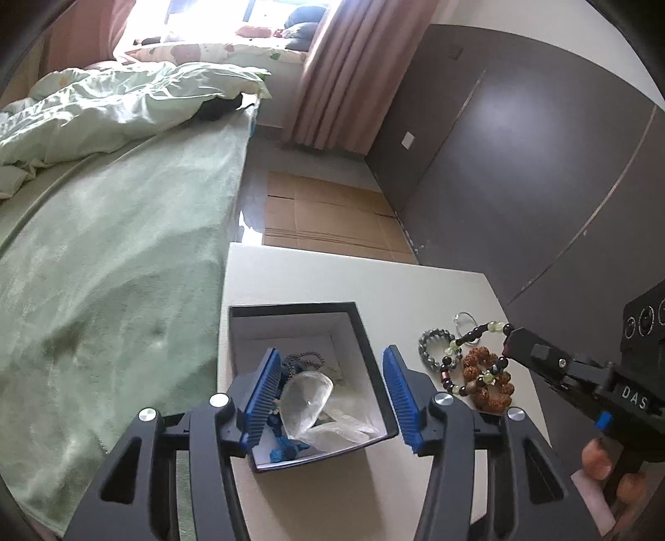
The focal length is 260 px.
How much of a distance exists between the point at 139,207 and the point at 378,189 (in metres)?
1.412

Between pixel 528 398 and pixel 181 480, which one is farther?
pixel 528 398

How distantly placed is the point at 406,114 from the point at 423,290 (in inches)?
52.86

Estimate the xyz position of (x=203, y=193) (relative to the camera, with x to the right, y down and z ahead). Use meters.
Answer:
(-0.189, -0.135, 0.325)

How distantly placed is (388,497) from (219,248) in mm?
321

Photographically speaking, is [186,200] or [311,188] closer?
[186,200]

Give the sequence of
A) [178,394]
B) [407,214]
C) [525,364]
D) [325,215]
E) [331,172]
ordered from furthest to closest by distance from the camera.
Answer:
[331,172] > [407,214] > [325,215] > [178,394] > [525,364]

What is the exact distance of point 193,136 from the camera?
423 millimetres

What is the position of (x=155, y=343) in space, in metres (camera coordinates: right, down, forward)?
(-0.157, 0.052, 0.183)

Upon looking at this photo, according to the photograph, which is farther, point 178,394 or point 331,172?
point 331,172

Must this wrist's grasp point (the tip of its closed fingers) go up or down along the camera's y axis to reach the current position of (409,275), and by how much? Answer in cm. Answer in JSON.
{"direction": "up", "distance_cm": 4.9}

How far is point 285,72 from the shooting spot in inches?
43.43

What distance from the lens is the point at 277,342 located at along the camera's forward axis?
8.89 inches

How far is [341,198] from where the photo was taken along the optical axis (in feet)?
4.164

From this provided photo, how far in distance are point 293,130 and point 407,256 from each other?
1039mm

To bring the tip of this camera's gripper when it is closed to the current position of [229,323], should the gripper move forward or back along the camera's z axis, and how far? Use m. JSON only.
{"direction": "forward", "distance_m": 0.038}

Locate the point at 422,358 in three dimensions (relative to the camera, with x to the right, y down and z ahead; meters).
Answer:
(0.104, 0.085, 0.275)

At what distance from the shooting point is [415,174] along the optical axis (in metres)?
1.163

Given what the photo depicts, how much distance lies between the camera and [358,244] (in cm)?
108.0

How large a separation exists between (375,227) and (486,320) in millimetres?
910

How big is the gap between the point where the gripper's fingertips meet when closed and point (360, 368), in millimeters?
78

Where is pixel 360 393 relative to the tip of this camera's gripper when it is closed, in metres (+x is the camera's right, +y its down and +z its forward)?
(0.024, 0.056, 0.068)

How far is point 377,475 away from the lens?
179mm

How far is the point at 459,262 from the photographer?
0.904 meters

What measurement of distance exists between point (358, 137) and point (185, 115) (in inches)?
51.74

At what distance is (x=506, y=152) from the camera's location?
2.153 ft

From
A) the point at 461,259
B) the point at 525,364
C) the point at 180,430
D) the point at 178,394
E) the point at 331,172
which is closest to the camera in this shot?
the point at 180,430
